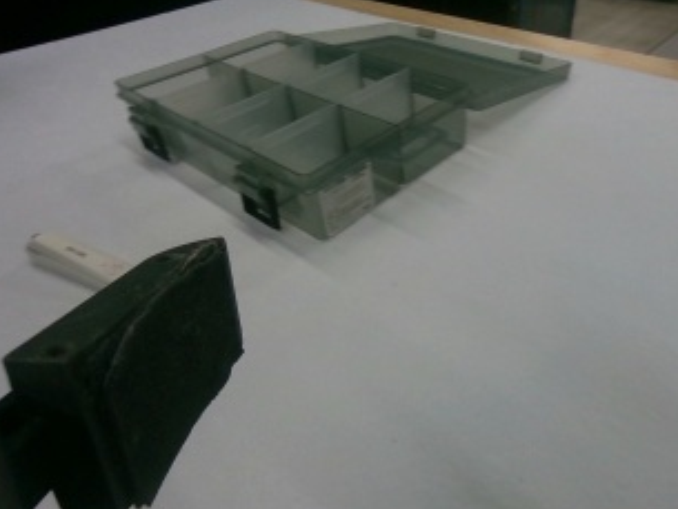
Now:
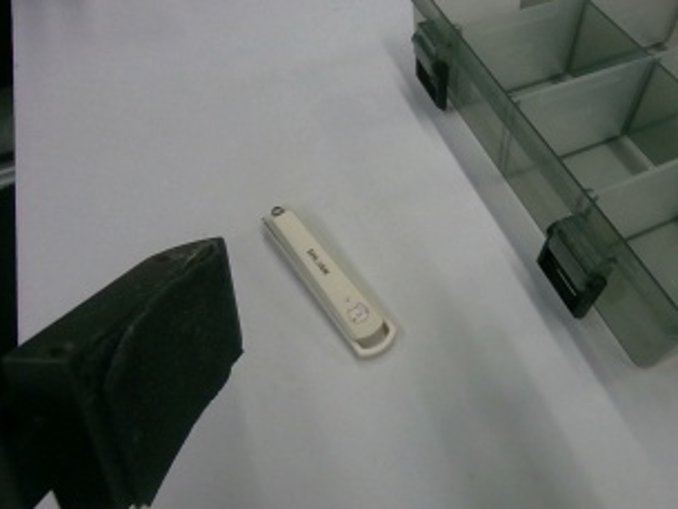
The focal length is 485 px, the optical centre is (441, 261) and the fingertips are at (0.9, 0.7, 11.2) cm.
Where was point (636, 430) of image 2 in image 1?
[326, 269]
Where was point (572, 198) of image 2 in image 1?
[240, 156]
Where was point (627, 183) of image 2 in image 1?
[271, 136]
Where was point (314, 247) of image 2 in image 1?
[71, 245]
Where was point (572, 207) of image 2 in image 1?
[241, 160]
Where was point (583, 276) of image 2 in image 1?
[257, 192]
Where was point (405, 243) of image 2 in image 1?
[151, 235]
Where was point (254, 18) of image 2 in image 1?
[0, 153]
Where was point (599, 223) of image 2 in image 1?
[260, 162]
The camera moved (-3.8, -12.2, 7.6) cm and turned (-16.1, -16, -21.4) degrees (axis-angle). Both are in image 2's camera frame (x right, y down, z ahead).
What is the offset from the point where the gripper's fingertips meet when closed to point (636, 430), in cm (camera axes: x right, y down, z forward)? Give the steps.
Same point in image 1: (326, 269)
Lens distortion: small
Corrected for the turn = (326, 269) rotated by (16.1, 16, 21.4) degrees = (490, 115)
Shift in y = 115 - 430 = -315 px
Pixels from centre = 115 - 261 = -146 px
Depth = (focal length * move down - pixels from centre * move ahead) / shift = (485 * (-12.2) - (-146) * 7.6) / (-315) = (-5917 - (-1109.6)) / (-315) = -4807.4 / (-315) = 15.3 cm
Right of the camera = (x - centre x) * depth / focal length = (636 - 441) * 15.3 / 485 = 6.2 cm
Down from the camera = (y - centre y) * depth / focal length = (430 - 261) * 15.3 / 485 = 5.3 cm
Offset = (right, down, depth) - fingertips = (6.2, 5.3, 15.3) - (0.9, 0.7, 11.2) = (5.3, 4.6, 4.1) cm
If I closed now, would that point be between the fingertips? no
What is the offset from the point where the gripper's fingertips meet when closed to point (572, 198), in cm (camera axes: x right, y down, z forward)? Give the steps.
Same point in image 1: (240, 156)
Lens distortion: small
Corrected for the turn = (240, 156) rotated by (16.1, 16, 21.4) degrees = (449, -34)
Shift in y = -34 - 198 = -232 px
Pixels from centre = -34 - 261 = -295 px
Depth = (focal length * move down - pixels from centre * move ahead) / shift = (485 * (-12.2) - (-295) * 7.6) / (-232) = (-5917 - (-2242)) / (-232) = -3675 / (-232) = 15.8 cm
Right of the camera = (x - centre x) * depth / focal length = (572 - 441) * 15.8 / 485 = 4.3 cm
Down from the camera = (y - centre y) * depth / focal length = (198 - 261) * 15.8 / 485 = -2.1 cm
Offset = (right, down, depth) - fingertips = (4.3, -2.1, 15.8) - (0.9, 0.7, 11.2) = (3.4, -2.8, 4.6) cm
If I closed now, would that point be between the fingertips? no
